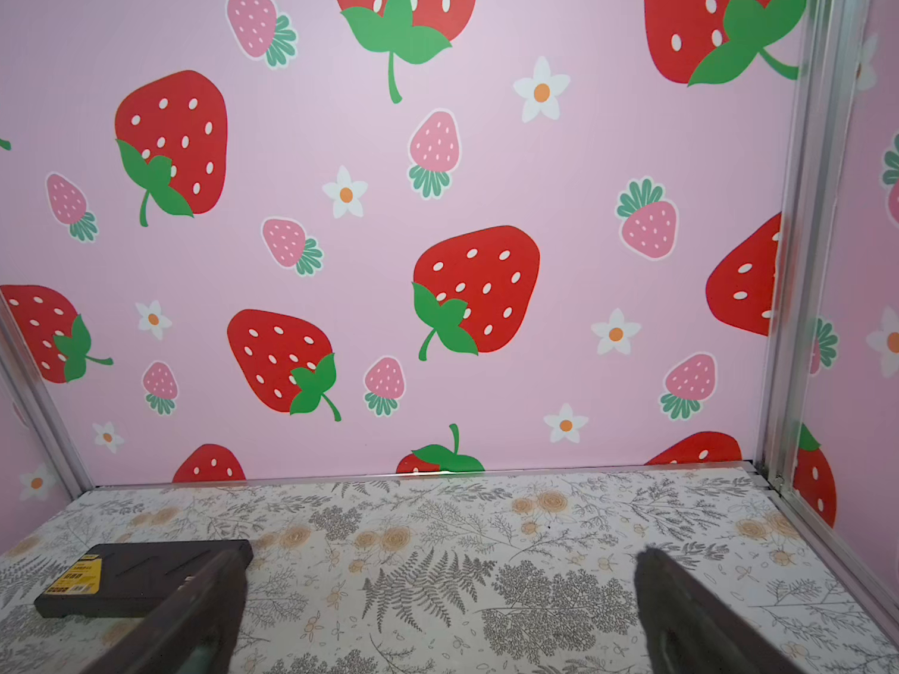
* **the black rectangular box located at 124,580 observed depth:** 50.2 cm
